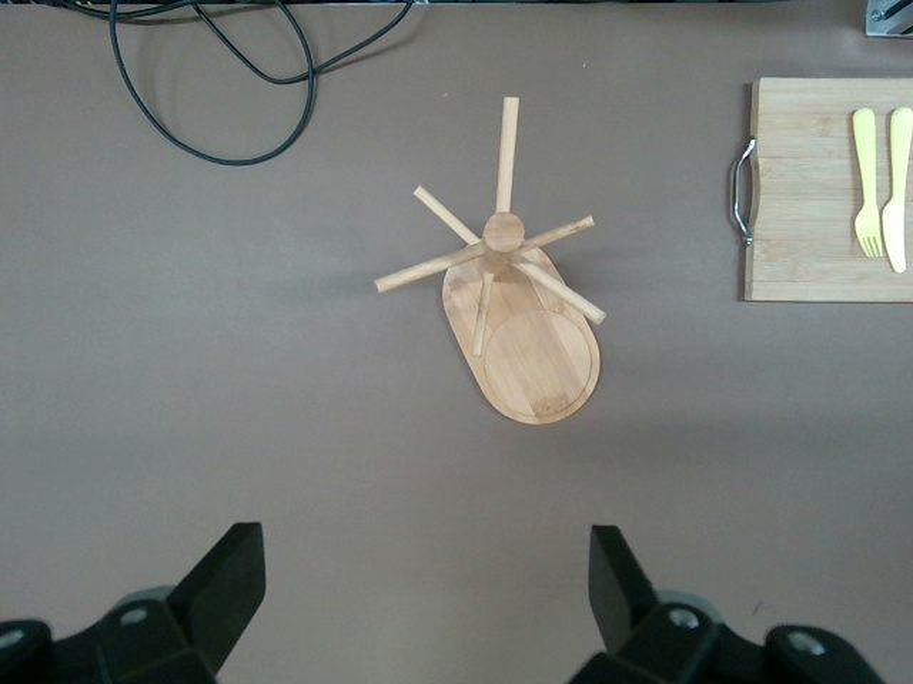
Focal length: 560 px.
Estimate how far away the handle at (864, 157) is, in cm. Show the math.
Physical span ≈ 9.9 cm
Opposite edges: (864, 109), (864, 203)
Span in the image = 203 - 109 = 94 px
Depth = focal length * physical span / span in the image = 560 * 9.9 / 94 = 59.0 cm
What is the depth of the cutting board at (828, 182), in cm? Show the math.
Physical span ≈ 23.7 cm
Opposite edges: (828, 79), (828, 299)
Span in the image = 299 - 79 = 220 px
Depth = focal length * physical span / span in the image = 560 * 23.7 / 220 = 60.3 cm
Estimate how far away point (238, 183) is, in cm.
61.4
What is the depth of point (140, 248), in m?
0.618
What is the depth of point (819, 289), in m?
0.602
